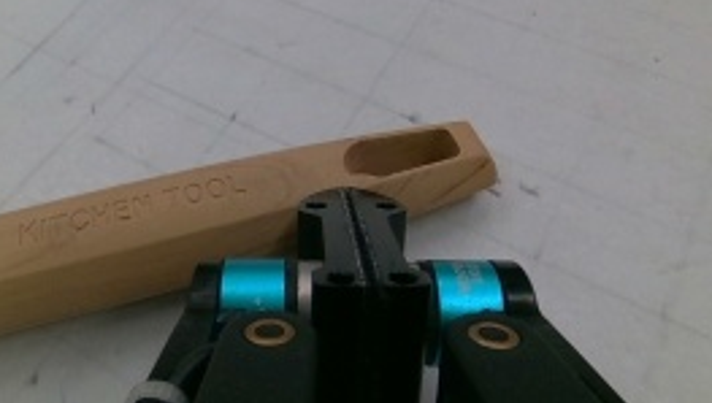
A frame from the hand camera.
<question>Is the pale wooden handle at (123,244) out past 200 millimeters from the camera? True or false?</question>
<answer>False</answer>
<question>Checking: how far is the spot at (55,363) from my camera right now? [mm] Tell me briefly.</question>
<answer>The spot at (55,363) is at a depth of 100 millimeters.</answer>
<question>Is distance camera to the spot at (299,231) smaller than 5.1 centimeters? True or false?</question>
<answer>False</answer>
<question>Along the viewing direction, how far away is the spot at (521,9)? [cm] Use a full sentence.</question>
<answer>Seen from the camera, the spot at (521,9) lies at a depth of 15.4 centimeters.</answer>
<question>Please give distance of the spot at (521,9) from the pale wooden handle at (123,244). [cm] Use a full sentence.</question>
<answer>Taking depth into account, the spot at (521,9) and the pale wooden handle at (123,244) are 11.4 centimeters apart.</answer>
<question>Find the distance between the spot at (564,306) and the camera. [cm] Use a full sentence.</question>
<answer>The camera sees the spot at (564,306) at a depth of 11.3 centimeters.</answer>
